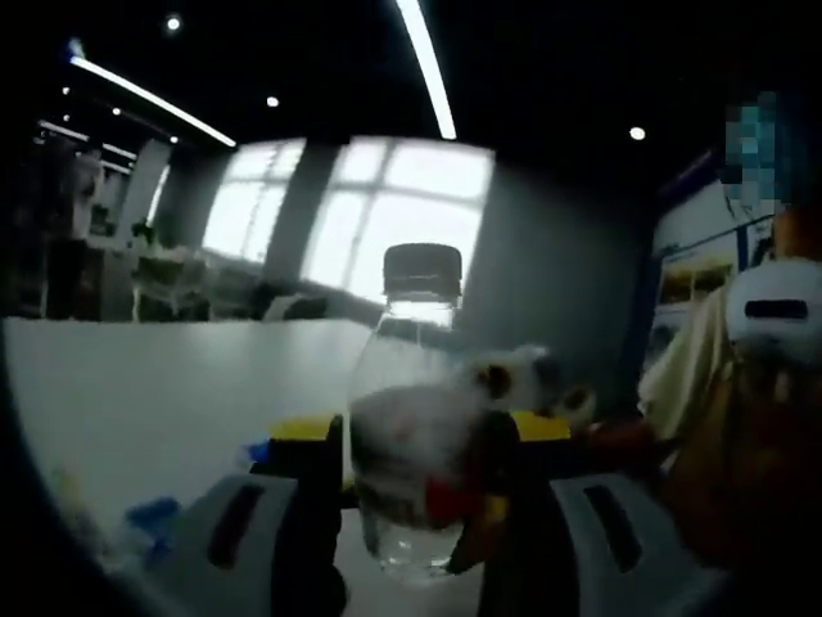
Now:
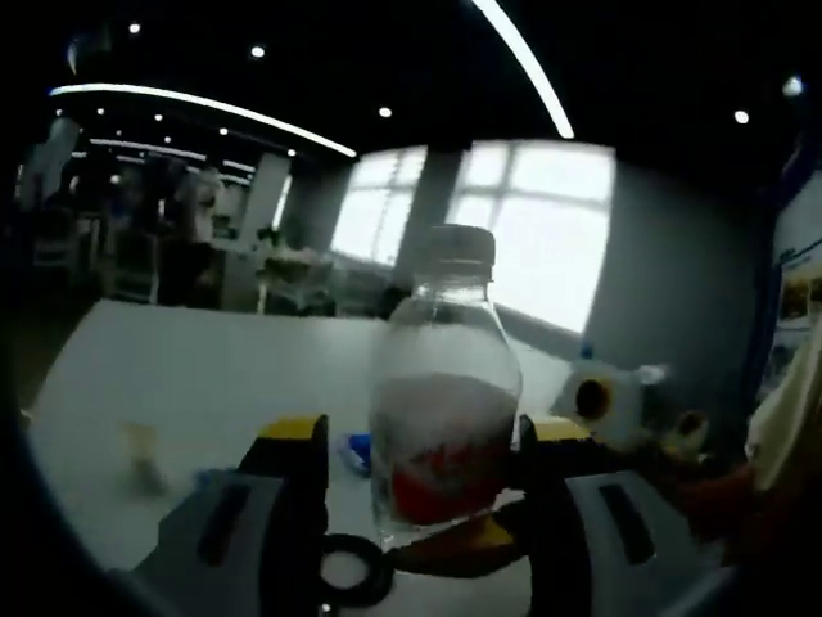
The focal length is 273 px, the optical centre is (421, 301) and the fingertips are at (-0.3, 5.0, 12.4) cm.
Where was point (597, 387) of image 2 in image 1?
[501, 372]
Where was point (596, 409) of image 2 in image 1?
[498, 390]
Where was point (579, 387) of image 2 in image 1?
[480, 372]
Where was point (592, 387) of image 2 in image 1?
[497, 372]
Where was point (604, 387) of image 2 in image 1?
[506, 371]
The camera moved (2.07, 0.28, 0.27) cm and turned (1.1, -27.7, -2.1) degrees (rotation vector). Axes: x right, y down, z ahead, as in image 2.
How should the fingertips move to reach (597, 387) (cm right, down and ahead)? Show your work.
Same point in image 1: (501, 372)
Lens distortion: too large to triangulate
Depth: about 13.4 cm
Right of the camera: about 10.6 cm
Down from the camera: about 5.2 cm
From the fingertips = (right, down, depth) - fingertips = (10.6, 5.2, 13.4) - (-0.3, 5.0, 12.4) = (10.9, 0.2, 1.0) cm
Would the fingertips close on that exact spot? no
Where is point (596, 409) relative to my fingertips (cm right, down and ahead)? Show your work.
Same point in image 1: (498, 390)
Lens distortion: too large to triangulate
Depth: about 13.1 cm
Right of the camera: about 10.6 cm
Down from the camera: about 6.6 cm
From the fingertips = (right, down, depth) - fingertips = (10.6, 6.6, 13.1) - (-0.3, 5.0, 12.4) = (10.9, 1.6, 0.7) cm
Would the fingertips close on that exact spot? no
